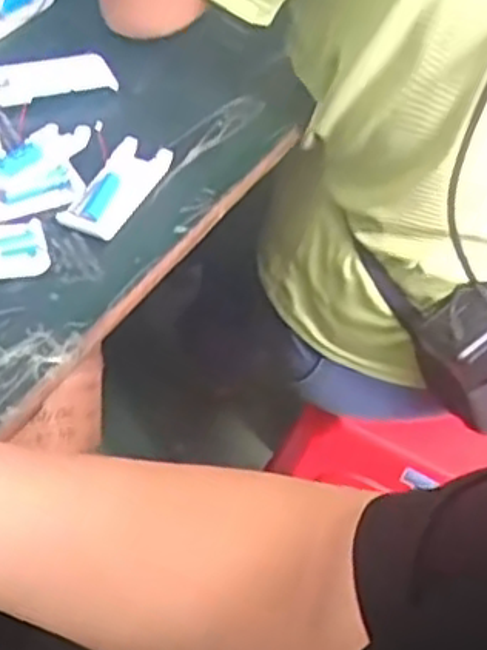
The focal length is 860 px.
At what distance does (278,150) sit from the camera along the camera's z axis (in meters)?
0.705

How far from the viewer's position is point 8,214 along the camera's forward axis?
1.962ft

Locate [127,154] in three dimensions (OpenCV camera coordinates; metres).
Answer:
(-0.086, -0.123, 0.639)

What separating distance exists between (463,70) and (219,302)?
831 mm

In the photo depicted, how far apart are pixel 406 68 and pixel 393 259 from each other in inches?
6.26

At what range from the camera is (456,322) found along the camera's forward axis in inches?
27.36

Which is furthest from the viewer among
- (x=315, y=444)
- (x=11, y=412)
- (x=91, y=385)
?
(x=91, y=385)

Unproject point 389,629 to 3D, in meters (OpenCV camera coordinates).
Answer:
(0.060, 0.126, 0.358)

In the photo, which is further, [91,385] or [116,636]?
[91,385]

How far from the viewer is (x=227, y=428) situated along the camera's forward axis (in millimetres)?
1406

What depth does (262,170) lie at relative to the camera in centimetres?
67.3

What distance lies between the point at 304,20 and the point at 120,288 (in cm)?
25.8

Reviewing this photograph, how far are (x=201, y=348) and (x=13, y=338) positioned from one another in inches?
37.97

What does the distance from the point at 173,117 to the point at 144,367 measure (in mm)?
705

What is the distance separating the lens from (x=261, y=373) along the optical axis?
1.417 meters

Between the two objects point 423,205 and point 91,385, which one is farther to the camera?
point 91,385

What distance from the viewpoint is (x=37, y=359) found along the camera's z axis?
20.15 inches

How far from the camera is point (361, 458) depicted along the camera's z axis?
0.887 metres

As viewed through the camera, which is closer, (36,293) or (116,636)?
(116,636)

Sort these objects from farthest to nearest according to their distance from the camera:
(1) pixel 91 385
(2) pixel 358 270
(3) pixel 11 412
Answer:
(1) pixel 91 385 > (2) pixel 358 270 > (3) pixel 11 412

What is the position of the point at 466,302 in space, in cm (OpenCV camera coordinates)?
(16.7, -1.4, 69.9)

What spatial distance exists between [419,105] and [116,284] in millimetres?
253

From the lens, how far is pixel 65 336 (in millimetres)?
525
